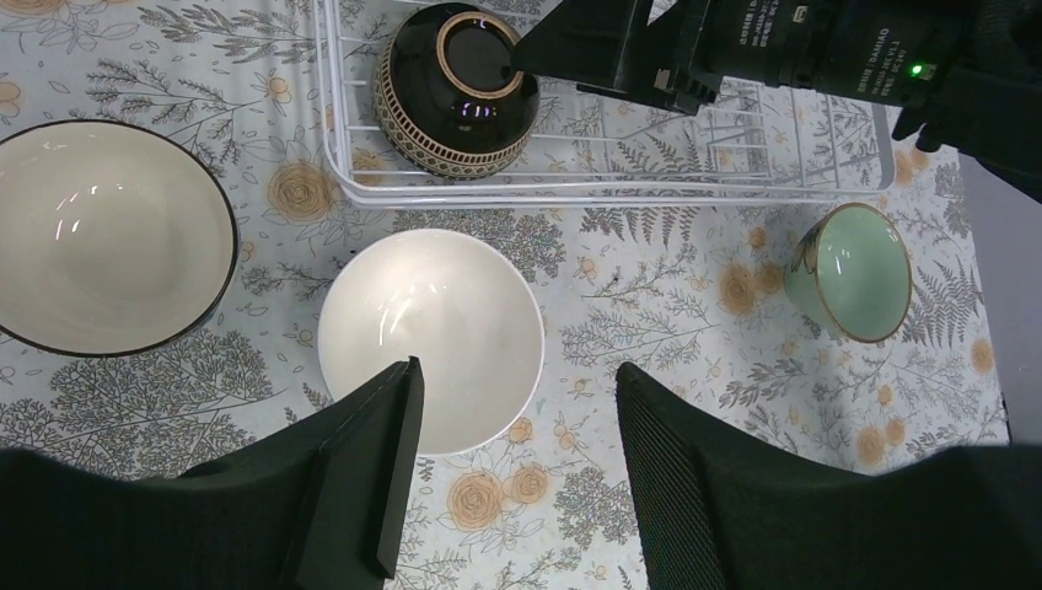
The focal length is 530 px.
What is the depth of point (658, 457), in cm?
10.2
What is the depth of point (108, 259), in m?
0.296
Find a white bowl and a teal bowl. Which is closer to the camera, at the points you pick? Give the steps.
White bowl: pixel (431, 301), depth ≈ 32.6 cm
Teal bowl: pixel (848, 273), depth ≈ 48.1 cm
Comparison: 32.6 < 48.1
Answer: white bowl
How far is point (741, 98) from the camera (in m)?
0.497
